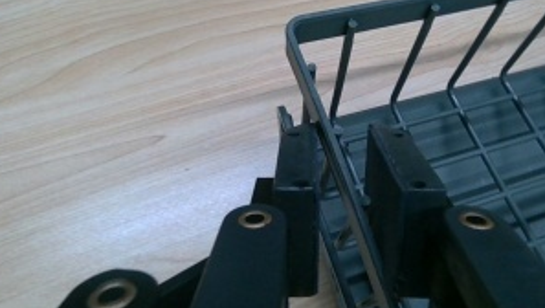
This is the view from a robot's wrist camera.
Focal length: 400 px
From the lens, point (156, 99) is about 22 cm away.
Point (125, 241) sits 19 cm from the camera.
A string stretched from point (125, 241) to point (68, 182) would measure 4 cm.
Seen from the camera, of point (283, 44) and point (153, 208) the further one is point (283, 44).
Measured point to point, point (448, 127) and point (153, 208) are 15 cm apart.
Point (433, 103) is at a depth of 21 cm.
